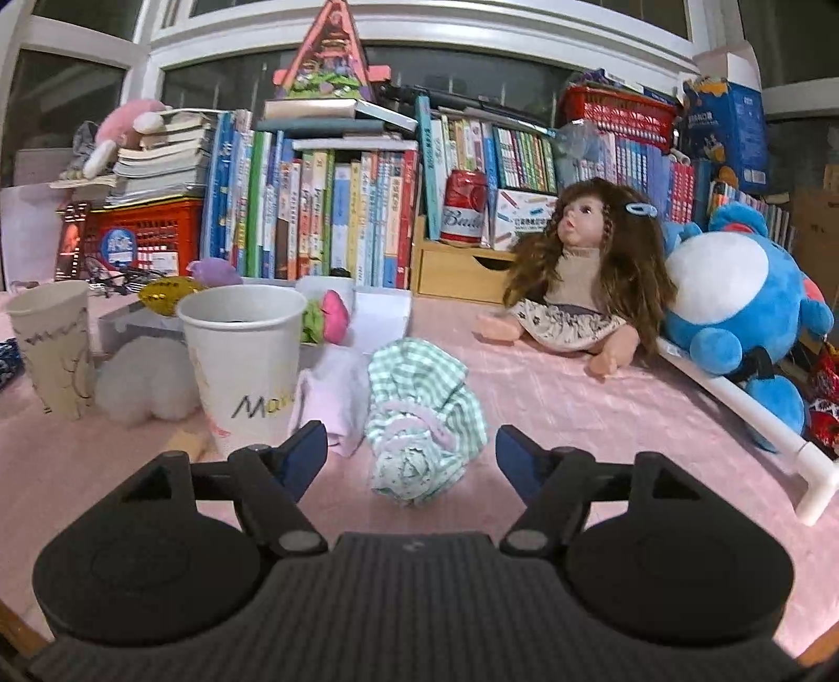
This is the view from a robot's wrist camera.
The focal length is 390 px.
Input: To move the doll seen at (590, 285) toward the middle of the image, do I slide it left or right?
Output: left
Input: Would you be wrong to say the doll is in neither the centre nor the left of the picture?
Output: no
